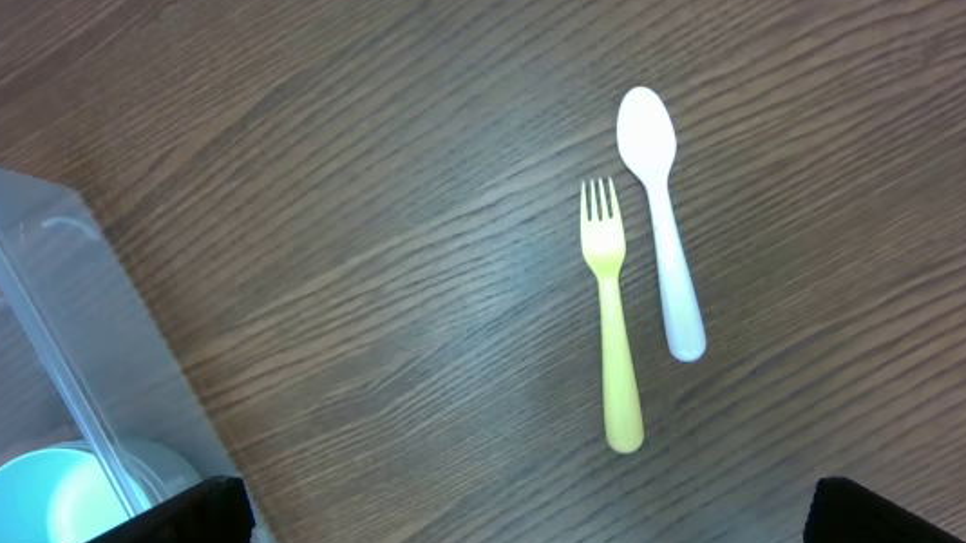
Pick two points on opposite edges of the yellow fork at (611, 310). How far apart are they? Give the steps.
Physical span: about 16.2 cm
Endpoints: (595, 182), (630, 451)
Apparent span = sqrt((630 - 595)^2 + (451 - 182)^2) = 271 px
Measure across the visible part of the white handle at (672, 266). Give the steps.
Physical span: about 10.5 cm
Endpoints: (656, 185), (691, 361)
Apparent span = sqrt((691 - 656)^2 + (361 - 185)^2) = 179 px
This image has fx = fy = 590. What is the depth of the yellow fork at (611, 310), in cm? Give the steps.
Distance from the camera = focal length * physical span / apparent span = 590 * 16.2 / 271 = 35.3 cm
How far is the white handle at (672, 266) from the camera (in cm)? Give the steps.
Distance from the camera = focal length * physical span / apparent span = 590 * 10.5 / 179 = 34.6 cm
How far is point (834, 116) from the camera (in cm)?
34.0
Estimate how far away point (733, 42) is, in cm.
34.4
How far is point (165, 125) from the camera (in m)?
0.377
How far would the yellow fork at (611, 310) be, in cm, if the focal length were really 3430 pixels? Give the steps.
Distance from the camera = focal length * physical span / apparent span = 3430 * 16.2 / 271 = 205.0 cm
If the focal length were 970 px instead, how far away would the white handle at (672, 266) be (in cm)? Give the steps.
Distance from the camera = focal length * physical span / apparent span = 970 * 10.5 / 179 = 56.9 cm
